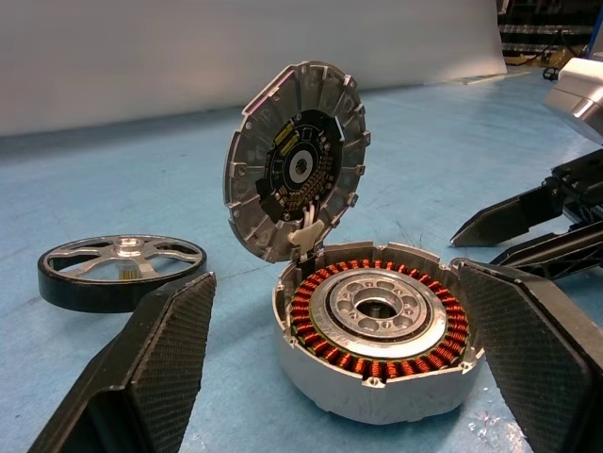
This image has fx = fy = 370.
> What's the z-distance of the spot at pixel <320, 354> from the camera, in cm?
~15.1 centimetres.
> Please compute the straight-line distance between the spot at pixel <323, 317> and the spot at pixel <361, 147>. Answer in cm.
~9.4 centimetres.
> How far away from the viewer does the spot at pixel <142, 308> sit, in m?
~0.078 metres.
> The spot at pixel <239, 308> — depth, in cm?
~21.1 centimetres.
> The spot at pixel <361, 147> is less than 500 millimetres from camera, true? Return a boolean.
True
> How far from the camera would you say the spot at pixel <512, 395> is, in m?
~0.080 metres.
